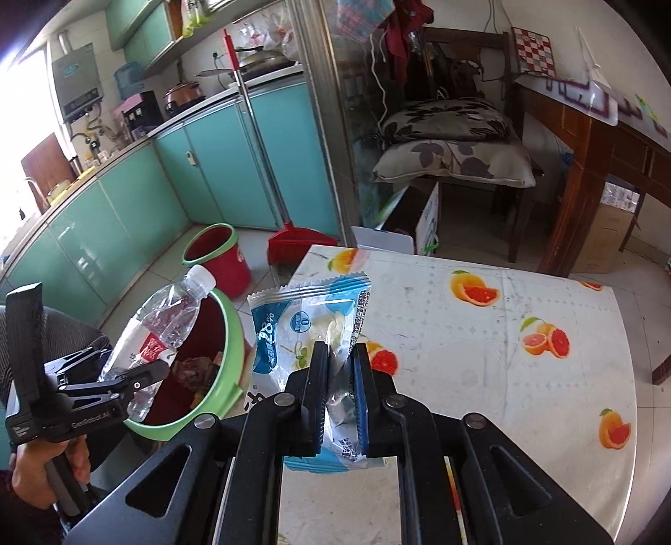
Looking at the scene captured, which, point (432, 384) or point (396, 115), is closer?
point (432, 384)

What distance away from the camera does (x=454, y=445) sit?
61mm

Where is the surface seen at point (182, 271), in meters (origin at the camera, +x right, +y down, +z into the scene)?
(-0.860, -0.065, 1.262)

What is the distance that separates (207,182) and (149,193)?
1.541ft

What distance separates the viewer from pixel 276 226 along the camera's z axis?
1.25 metres

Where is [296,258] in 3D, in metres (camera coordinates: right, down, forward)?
(-0.157, -0.095, 1.006)

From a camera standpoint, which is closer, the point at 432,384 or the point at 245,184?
the point at 432,384

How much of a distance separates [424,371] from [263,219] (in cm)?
117.2

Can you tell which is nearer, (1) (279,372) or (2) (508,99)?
(1) (279,372)

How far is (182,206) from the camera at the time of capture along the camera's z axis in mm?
1492

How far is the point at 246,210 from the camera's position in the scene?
125.5 centimetres

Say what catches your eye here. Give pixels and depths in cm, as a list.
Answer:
- plastic bottle (163,323): 17.2 cm
- desk (482,369): 24.1 cm

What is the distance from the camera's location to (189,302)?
185 millimetres

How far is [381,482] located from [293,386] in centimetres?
18.3

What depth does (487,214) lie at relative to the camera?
43.51 inches

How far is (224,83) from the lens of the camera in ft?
3.75

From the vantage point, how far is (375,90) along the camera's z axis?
644 millimetres

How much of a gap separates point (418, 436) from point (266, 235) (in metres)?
1.33
